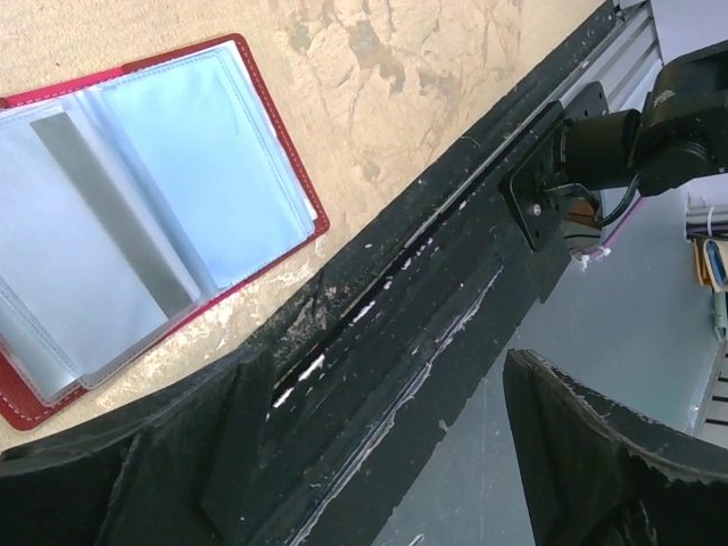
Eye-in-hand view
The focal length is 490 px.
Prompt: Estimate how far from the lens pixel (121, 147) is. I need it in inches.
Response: 7.9 in, roughly.

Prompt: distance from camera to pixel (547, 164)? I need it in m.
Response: Somewhere near 0.396 m.

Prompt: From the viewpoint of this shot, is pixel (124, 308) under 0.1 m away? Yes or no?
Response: no

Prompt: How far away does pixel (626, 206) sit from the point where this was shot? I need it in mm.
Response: About 350 mm.

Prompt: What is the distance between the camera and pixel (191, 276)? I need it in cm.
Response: About 21.9 cm from the camera.

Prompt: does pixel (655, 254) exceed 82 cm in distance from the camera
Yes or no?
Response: no

